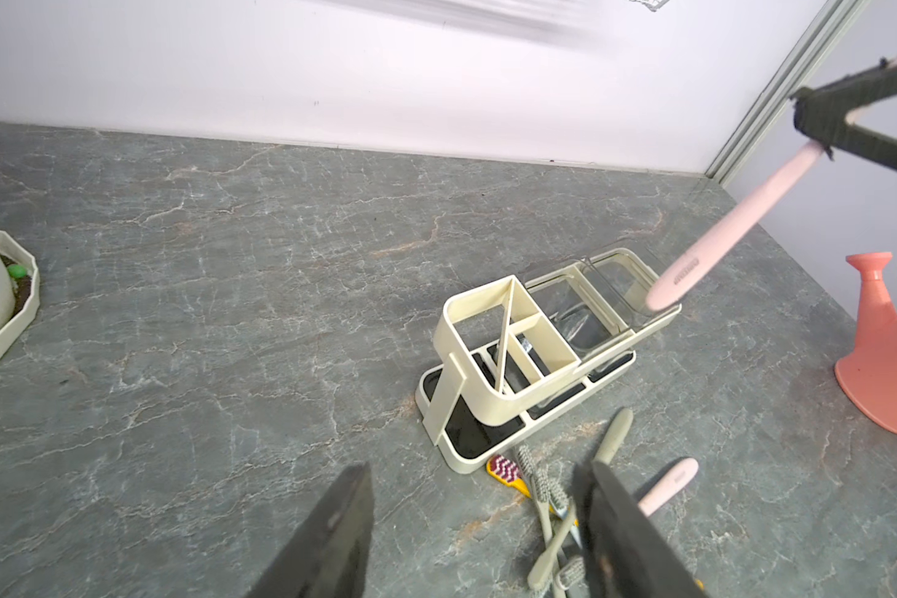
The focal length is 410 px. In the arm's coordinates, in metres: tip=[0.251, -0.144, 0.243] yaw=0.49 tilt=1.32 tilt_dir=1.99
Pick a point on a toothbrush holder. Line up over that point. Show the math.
Toothbrush holder: pixel (462, 311)
Spot straight below the gripper: below the image
Gap right in the image ≈ 0.032 m
Gap up in the image ≈ 0.166 m
Image right, in the arm's axes = (cos(yaw), sin(yaw)) = (cos(0.49), sin(0.49)) = (0.882, 0.471)
Image up, in the arm's axes = (-sin(yaw), cos(yaw)) = (-0.471, 0.882)
Move = gap right · image right + gap up · image up = 0.032 · (0.882, 0.471) + 0.166 · (-0.471, 0.882) = (-0.050, 0.161) m
Goal = tip + move = (0.251, -0.144) + (-0.050, 0.161) = (0.201, 0.017) m
Length of the move = √((-0.050)² + 0.161²) = 0.169 m
Lined up already (within 0.02 m)? 0.169 ≥ 0.02, so no
